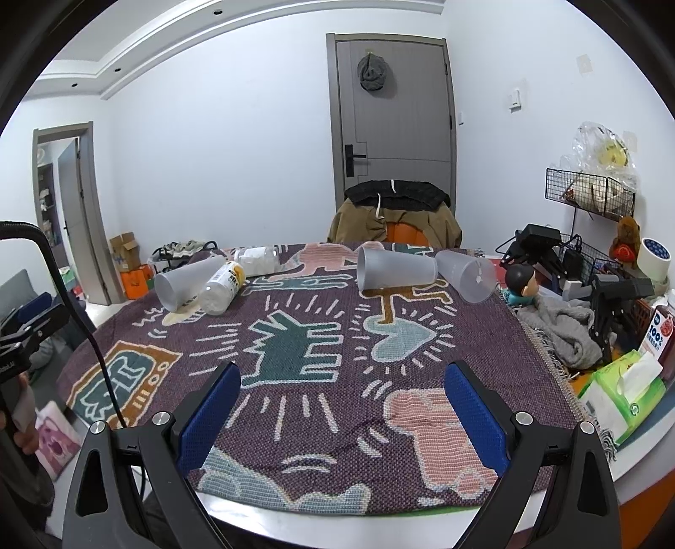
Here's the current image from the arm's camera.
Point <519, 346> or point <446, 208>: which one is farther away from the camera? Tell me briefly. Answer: The more distant is point <446, 208>.
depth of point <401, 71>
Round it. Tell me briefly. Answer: About 52 in.
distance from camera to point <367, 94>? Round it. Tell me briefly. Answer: Approximately 56 in.
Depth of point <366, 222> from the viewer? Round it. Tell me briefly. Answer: The depth is 46 in.
